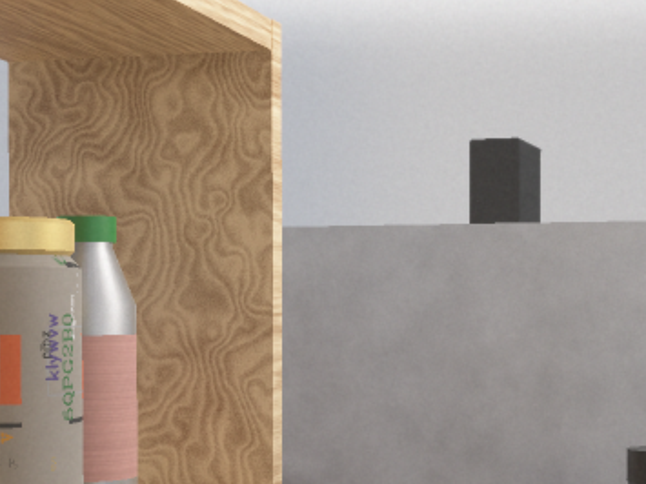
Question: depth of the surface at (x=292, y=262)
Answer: Around 134.9 cm

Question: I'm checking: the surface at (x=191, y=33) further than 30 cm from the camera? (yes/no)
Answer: Yes

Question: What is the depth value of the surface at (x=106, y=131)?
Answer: Around 83.9 cm

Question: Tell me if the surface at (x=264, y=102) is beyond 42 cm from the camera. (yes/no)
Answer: Yes

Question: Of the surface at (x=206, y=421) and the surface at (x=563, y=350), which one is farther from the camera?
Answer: The surface at (x=563, y=350)

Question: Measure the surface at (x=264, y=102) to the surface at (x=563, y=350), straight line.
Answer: Around 53.6 cm

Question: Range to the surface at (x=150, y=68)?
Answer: Around 83.3 cm

